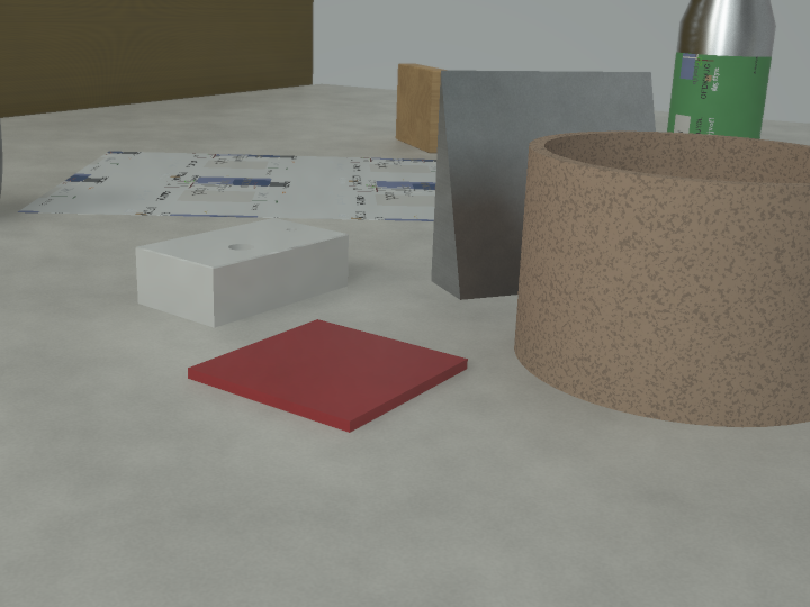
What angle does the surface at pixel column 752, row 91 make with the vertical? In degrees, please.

Approximately 0°

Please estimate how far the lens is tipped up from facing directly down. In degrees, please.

Approximately 73°

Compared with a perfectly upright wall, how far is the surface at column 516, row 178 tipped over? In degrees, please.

Approximately 18°

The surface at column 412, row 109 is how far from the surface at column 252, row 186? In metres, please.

Approximately 0.22 m

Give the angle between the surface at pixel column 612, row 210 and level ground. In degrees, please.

Approximately 90°

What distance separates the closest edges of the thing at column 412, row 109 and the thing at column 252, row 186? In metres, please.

Approximately 0.03 m

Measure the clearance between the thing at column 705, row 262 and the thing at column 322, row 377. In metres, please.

Approximately 0.02 m

